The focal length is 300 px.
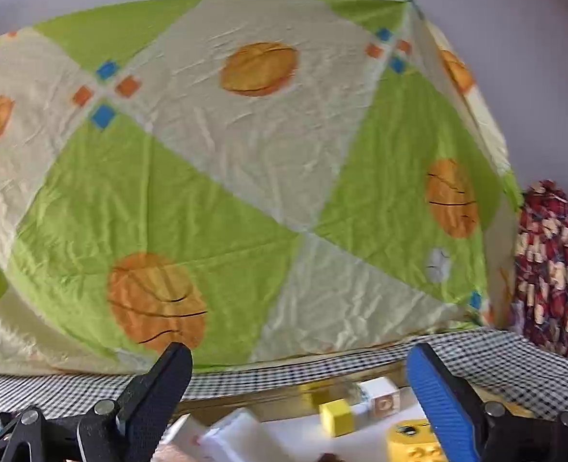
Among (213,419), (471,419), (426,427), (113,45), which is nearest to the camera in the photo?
(471,419)

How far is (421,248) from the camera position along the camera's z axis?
0.49 meters

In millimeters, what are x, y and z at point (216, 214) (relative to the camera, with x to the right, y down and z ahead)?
(-100, -25, 430)

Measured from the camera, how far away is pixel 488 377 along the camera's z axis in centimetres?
29.9

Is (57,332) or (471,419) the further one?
(57,332)

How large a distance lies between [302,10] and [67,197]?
564 mm

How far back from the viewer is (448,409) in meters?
0.07

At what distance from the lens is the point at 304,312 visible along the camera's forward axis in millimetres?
446

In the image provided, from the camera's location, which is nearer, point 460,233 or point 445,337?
point 445,337

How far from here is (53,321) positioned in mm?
377

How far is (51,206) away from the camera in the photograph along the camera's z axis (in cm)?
37.2

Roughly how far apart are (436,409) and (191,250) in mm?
392

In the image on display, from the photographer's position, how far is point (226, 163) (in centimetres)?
44.0

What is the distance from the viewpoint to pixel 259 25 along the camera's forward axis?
18.67 inches

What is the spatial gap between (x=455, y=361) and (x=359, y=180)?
0.33 meters

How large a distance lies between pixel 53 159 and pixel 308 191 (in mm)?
439

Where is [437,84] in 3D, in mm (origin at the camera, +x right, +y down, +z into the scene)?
(336, -339, 545)

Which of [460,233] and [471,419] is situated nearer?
[471,419]

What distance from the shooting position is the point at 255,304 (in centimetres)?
43.2

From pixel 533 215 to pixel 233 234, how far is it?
28.84 inches

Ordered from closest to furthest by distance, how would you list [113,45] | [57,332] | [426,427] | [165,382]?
[165,382] → [426,427] → [57,332] → [113,45]

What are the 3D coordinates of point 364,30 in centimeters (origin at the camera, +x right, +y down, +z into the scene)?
(16.7, -44.4, 52.4)

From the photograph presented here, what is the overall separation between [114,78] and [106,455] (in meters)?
0.55
